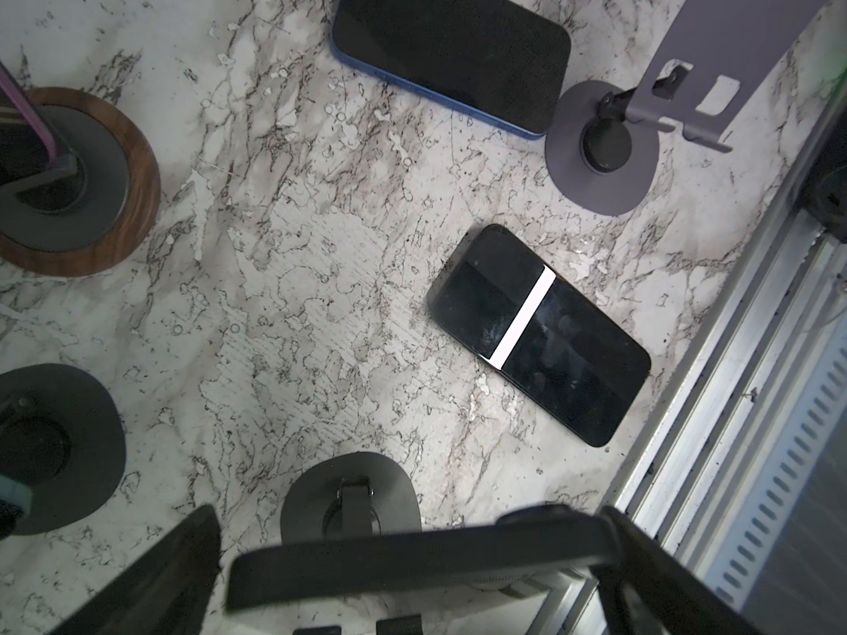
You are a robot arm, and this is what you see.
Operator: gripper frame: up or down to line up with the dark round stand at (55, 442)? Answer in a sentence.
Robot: For pointing at the dark round stand at (55, 442), the required vertical shift in the tool frame is down.
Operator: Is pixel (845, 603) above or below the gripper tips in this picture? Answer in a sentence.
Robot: In the picture, pixel (845, 603) is below the gripper tips.
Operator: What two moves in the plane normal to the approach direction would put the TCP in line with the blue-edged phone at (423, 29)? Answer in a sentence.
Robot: Move 0.014 meters to the right and 0.126 meters up to align with the blue-edged phone at (423, 29).
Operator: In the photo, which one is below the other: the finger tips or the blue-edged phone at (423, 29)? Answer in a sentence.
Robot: The finger tips appear below the blue-edged phone at (423, 29) in the photo.
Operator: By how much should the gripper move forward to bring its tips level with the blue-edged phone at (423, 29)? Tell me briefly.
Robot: 0.213 meters.
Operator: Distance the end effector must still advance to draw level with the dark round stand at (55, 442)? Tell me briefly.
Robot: Approx. 0.085 meters.
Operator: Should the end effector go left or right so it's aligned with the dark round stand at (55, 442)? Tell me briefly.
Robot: Left, that's it.
